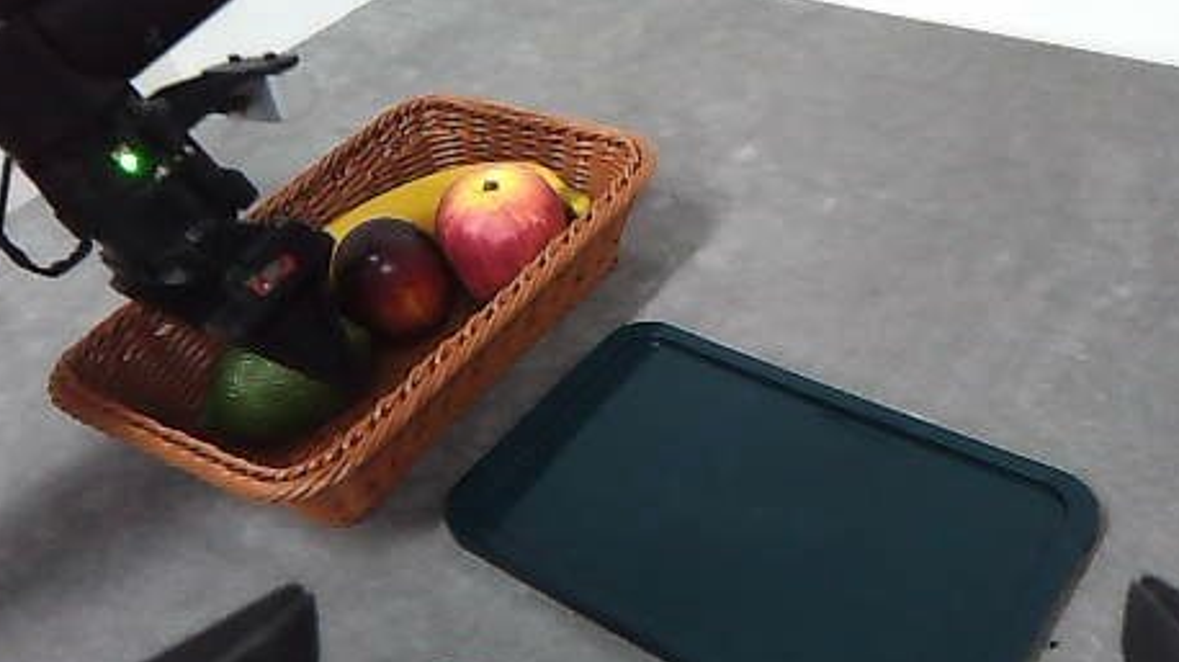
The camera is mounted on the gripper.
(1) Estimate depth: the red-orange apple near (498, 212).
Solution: Estimated at 60.0 cm.
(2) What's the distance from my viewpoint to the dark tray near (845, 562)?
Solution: The dark tray near (845, 562) sits about 49.5 cm away.
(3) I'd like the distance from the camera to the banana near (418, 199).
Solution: The banana near (418, 199) sits about 65.2 cm away.
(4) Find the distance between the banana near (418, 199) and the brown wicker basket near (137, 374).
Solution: 17.0 cm or so.
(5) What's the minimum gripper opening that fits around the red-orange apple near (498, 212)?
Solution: Somewhere near 6.5 cm.
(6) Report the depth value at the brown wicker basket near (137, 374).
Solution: I'd say 58.9 cm.
